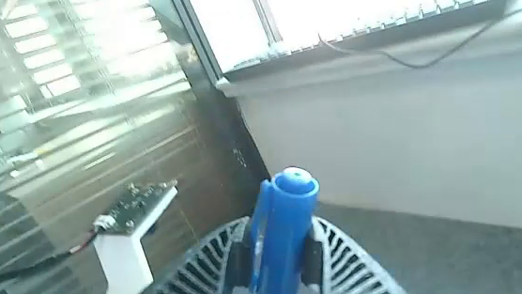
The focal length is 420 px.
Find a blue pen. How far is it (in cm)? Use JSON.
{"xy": [281, 225], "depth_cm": 11.7}
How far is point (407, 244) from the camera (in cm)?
60.8
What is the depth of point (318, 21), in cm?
100.1
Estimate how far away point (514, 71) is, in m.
0.46
